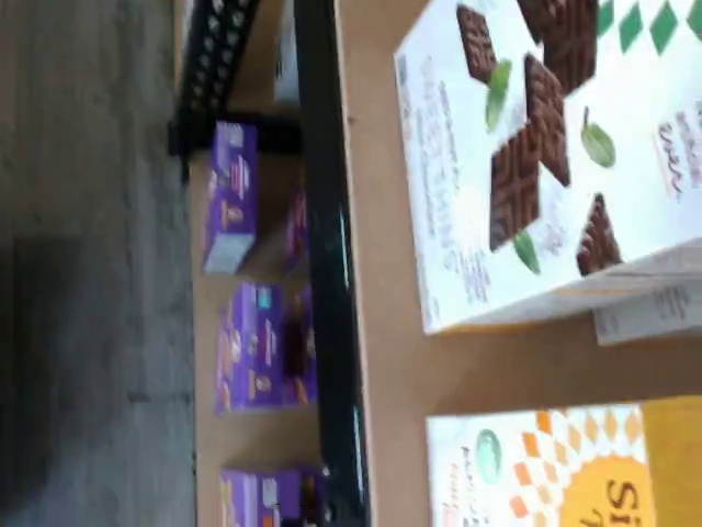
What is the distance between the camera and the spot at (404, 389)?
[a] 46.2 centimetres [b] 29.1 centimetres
b
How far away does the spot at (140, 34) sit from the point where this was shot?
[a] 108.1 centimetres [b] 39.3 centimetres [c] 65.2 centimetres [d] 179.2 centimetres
a
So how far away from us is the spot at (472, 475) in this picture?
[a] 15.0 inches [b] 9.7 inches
b
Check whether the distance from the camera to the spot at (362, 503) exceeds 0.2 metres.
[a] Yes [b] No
a
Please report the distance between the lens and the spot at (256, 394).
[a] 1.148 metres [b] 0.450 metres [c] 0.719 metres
c
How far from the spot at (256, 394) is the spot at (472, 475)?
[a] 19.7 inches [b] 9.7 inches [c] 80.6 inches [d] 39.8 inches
a
